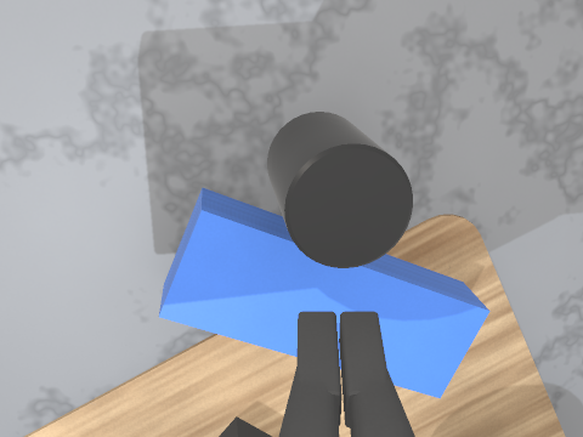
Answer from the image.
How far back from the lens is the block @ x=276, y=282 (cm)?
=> 16.8 centimetres
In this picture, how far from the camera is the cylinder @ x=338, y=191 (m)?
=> 0.136 metres
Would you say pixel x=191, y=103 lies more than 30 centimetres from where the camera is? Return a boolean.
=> False
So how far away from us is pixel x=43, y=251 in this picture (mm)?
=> 179 millimetres
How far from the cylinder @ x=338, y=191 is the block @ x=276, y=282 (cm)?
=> 4.3 centimetres
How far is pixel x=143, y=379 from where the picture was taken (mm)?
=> 197 millimetres
